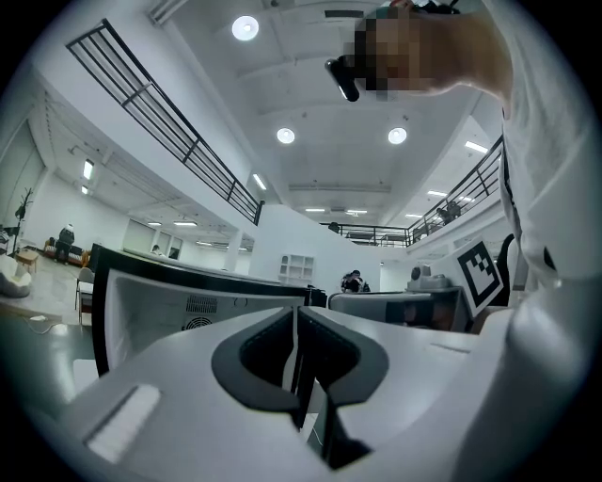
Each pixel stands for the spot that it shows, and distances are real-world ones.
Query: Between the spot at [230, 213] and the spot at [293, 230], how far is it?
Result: 2.01 m.
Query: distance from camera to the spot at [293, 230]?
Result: 4.67 m.
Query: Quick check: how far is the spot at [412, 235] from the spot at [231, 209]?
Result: 6.86 m.
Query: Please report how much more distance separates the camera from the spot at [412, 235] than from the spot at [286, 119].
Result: 1.11 m.
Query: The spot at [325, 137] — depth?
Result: 4.43 m.
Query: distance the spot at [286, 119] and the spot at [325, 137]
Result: 1.52 m.
